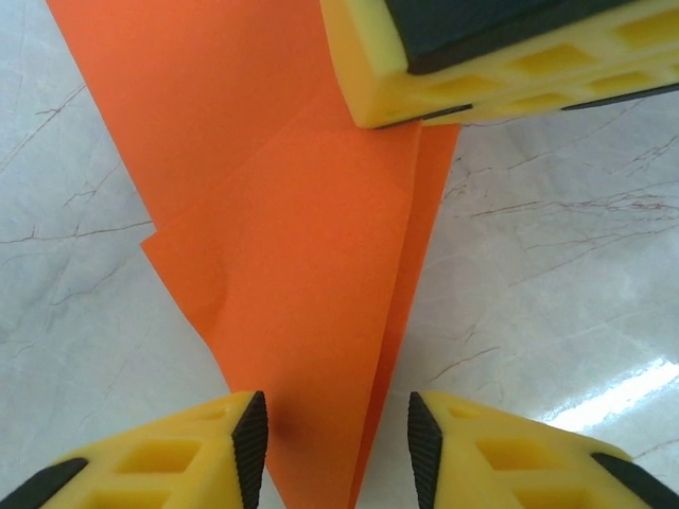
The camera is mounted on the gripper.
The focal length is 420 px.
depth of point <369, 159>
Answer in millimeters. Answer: In camera coordinates, point <369, 159> has a depth of 100 mm.
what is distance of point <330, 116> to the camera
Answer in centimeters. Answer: From the viewpoint of this photo, point <330, 116> is 10.5 cm away.
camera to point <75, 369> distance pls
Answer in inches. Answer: In camera coordinates, point <75, 369> has a depth of 4.7 in.
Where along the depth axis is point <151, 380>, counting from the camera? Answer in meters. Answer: Point <151, 380> sits 0.117 m from the camera.
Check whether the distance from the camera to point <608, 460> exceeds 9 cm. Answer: No.
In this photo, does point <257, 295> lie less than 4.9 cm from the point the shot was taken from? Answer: No.
